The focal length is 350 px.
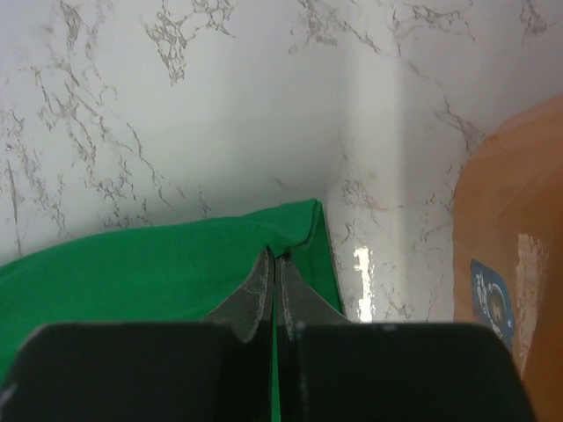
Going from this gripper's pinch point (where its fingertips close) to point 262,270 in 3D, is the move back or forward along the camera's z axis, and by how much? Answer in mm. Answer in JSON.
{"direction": "back", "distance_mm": 31}

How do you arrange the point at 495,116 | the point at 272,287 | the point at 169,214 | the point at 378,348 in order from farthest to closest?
the point at 169,214
the point at 495,116
the point at 272,287
the point at 378,348

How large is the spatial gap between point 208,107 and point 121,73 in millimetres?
73

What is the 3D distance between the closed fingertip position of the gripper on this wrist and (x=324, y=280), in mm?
102

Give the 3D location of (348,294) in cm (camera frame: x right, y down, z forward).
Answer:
(4.9, 5.9, 24.4)

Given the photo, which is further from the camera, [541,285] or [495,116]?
[495,116]

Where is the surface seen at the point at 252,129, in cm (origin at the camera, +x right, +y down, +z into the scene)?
(-2.0, -5.8, 24.4)

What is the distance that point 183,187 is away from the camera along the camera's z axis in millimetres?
256

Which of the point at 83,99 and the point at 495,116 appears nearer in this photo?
the point at 495,116

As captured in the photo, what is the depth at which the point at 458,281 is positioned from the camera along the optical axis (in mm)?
192

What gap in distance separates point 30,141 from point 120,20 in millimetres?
120

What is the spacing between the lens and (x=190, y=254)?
224 millimetres

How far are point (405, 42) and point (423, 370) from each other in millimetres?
240

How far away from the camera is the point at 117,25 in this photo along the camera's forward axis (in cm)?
25.3

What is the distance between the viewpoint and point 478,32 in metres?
0.216

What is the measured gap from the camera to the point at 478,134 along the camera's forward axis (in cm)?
22.2

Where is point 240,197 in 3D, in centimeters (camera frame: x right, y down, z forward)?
(-2.9, -1.1, 25.0)

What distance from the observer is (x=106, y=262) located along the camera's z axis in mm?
234

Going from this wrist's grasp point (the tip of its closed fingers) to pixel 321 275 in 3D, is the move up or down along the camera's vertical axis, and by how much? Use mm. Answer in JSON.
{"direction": "down", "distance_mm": 24}

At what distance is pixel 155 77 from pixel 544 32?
25.9 centimetres

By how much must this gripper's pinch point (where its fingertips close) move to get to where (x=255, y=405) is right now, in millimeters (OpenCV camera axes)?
(-3, 15, -85)

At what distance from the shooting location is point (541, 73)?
21.3 centimetres

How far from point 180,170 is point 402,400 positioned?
9.67 inches

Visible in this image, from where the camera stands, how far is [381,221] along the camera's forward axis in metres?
0.236

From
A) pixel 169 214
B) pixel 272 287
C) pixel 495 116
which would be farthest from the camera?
pixel 169 214

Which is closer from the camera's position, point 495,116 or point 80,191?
point 495,116

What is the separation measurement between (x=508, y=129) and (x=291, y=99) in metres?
0.131
